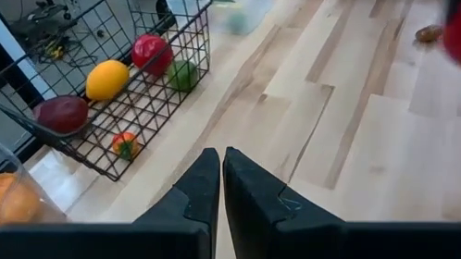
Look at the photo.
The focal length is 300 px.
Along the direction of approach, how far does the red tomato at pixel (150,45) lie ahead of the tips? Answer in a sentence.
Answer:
That'd be 399 mm.
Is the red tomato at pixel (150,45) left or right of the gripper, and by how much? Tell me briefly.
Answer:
82 mm left, roughly.
